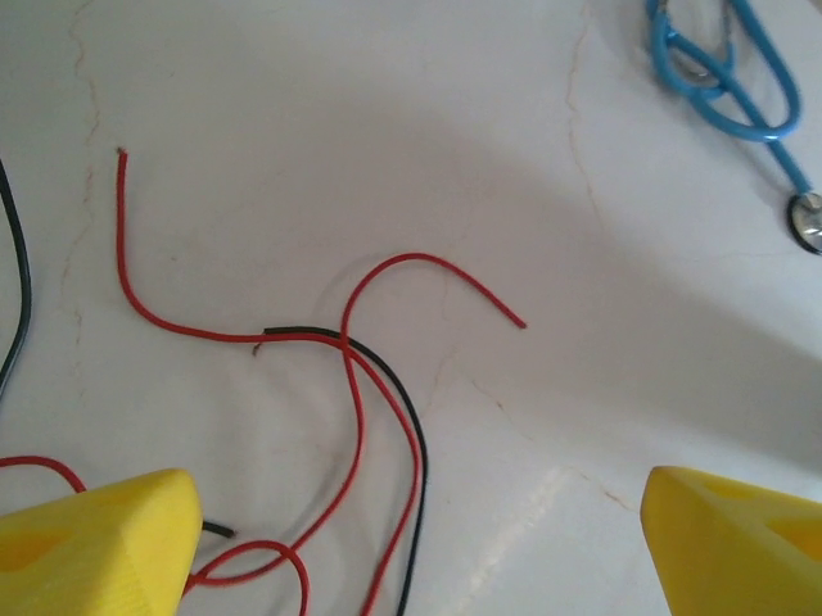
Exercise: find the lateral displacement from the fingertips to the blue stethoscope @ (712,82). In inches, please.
right by 8 in
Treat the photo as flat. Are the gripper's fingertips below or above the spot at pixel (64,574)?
above
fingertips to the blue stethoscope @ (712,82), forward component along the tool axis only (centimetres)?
roughly 31 cm
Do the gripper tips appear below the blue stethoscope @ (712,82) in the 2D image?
yes
